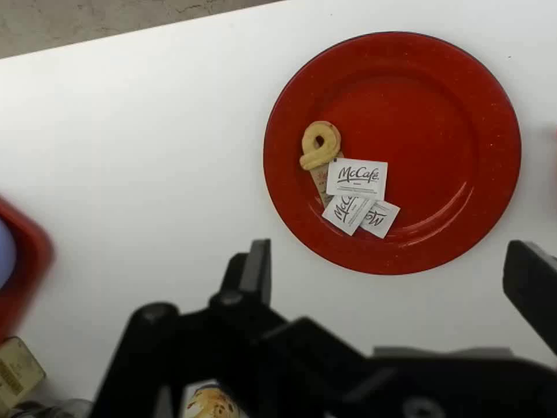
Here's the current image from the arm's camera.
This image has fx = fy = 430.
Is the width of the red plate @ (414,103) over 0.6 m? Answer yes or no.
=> No.
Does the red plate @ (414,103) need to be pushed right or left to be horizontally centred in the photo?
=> Left.
